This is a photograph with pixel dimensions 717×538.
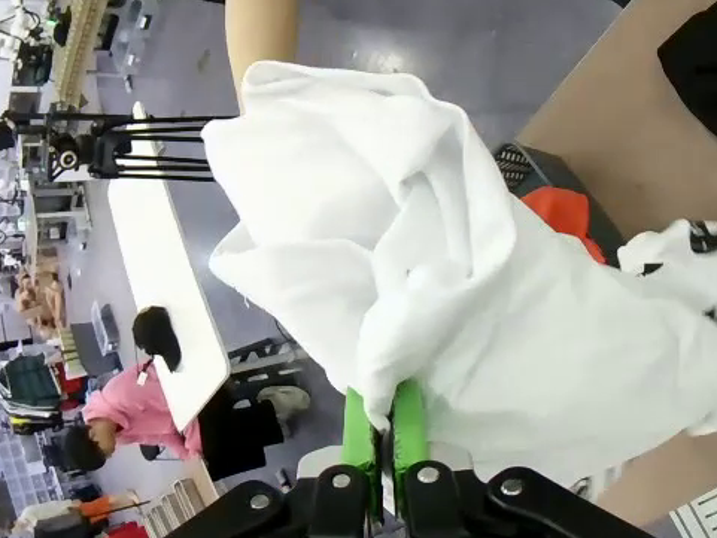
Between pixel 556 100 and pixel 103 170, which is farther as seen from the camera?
pixel 103 170

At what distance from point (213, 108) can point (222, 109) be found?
137 mm

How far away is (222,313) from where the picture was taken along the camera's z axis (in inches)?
133.52

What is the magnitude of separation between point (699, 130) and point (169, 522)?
2371 mm

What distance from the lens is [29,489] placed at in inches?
237.85

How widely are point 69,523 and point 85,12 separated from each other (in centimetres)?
376.0

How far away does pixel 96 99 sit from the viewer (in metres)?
5.170

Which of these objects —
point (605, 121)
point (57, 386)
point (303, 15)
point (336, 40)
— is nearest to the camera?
point (605, 121)

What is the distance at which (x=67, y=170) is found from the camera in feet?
3.649

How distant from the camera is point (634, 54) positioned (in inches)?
24.34

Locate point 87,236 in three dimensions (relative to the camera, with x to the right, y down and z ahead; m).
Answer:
(-3.332, -0.374, 6.055)

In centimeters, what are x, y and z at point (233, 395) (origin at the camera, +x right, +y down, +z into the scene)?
(-62.4, 63.1, 259.1)

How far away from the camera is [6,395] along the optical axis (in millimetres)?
4976

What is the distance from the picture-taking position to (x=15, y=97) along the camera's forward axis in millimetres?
5914

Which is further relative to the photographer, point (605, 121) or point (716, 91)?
point (605, 121)

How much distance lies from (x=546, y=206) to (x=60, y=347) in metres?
5.981

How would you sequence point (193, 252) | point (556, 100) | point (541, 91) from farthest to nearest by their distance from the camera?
point (193, 252)
point (541, 91)
point (556, 100)

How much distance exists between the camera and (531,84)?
5.469ft

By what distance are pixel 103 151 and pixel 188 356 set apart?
86.7cm

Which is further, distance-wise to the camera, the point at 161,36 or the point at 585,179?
the point at 161,36

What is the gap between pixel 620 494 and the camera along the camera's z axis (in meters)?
0.701

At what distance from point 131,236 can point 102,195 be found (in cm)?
386.4

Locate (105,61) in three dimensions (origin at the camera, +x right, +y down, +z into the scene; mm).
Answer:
(-2594, -2066, 4788)
